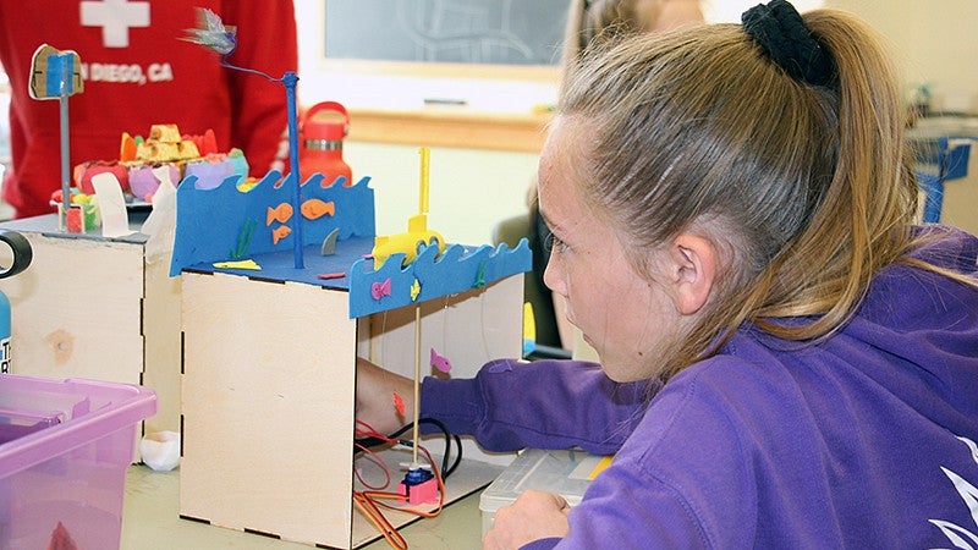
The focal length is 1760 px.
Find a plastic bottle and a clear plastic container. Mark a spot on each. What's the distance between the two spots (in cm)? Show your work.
Plastic bottle: pixel (324, 143), depth ~ 177.6 cm
Clear plastic container: pixel (540, 478), depth ~ 150.9 cm
Offset in the image plane ~ 37.3 cm
Depth offset = 177.6 - 150.9 = 26.7 cm
Distance = sqrt(offset in the image plane**2 + depth offset**2) = sqrt(37.3**2 + 26.7**2) = 45.9 cm
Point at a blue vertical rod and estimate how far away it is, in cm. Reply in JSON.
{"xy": [292, 159], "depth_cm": 152.2}
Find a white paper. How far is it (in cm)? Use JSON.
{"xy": [111, 205], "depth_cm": 158.9}
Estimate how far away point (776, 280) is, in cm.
121.7
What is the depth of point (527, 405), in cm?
159.7
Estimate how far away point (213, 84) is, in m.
2.17
